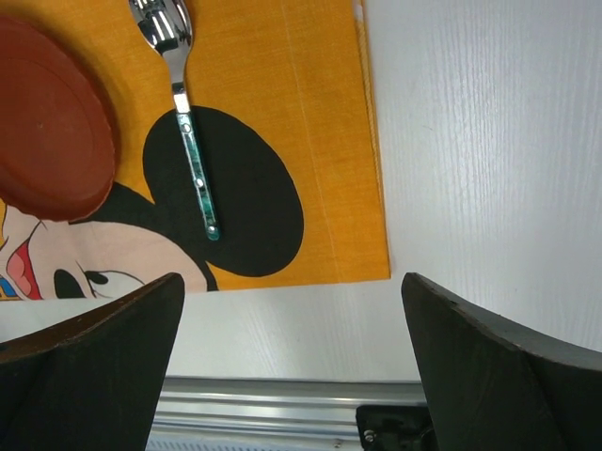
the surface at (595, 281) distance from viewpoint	12 inches
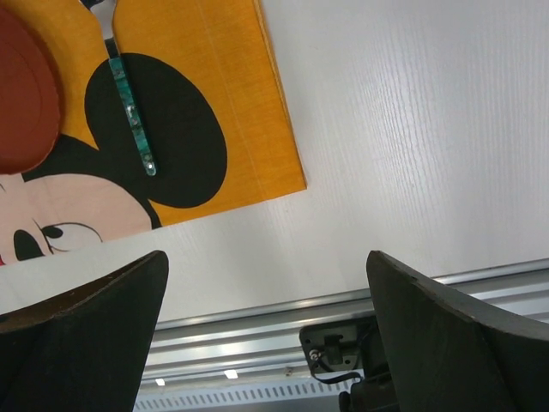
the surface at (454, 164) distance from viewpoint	13 inches
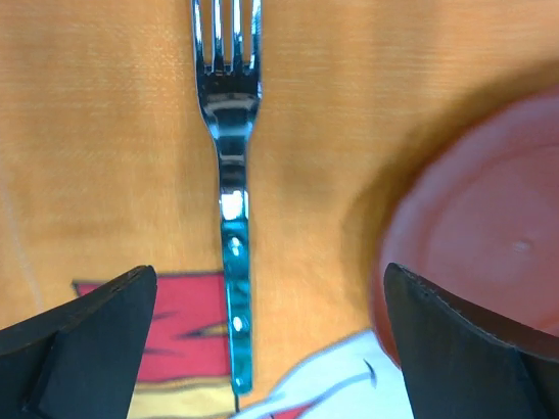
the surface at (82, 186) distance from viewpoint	6 inches
